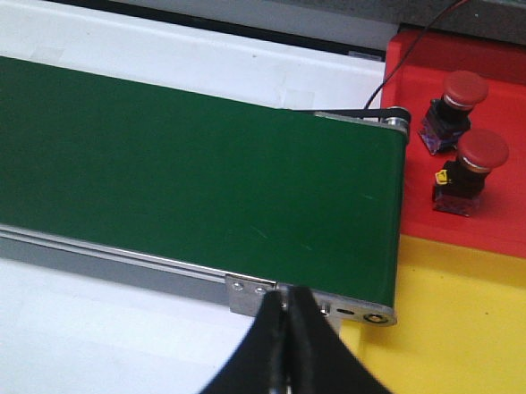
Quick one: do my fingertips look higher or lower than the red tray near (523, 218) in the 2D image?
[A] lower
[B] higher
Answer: A
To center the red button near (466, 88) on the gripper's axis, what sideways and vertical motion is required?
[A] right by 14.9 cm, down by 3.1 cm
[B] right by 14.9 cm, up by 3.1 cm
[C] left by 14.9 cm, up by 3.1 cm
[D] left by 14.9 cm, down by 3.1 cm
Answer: B
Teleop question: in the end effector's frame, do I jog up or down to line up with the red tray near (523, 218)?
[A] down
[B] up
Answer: A
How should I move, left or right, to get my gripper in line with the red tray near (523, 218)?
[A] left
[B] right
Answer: B
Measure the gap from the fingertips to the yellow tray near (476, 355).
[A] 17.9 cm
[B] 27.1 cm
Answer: B
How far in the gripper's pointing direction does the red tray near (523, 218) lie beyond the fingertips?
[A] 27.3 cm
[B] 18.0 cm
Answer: A
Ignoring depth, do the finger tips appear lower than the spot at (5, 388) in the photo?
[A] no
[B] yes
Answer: A
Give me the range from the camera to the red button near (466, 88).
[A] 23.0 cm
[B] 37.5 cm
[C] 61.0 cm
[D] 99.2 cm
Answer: B
